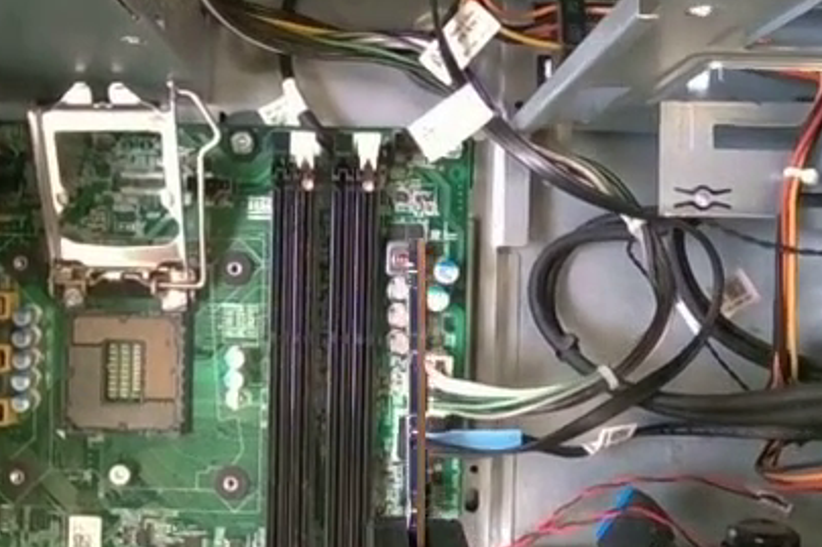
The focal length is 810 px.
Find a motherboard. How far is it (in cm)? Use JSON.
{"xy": [31, 474], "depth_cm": 28.1}
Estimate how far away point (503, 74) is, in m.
0.281
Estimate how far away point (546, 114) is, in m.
0.229
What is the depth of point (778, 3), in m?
0.151
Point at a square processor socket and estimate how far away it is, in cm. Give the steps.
Pixel: (123, 356)
Opposite edges: (68, 372), (184, 372)
Span in the image = 184 - 68 = 116 px
Actual span ≈ 4.0 cm
Depth = focal length * actual span / span in the image = 810 * 4.0 / 116 = 27.9 cm
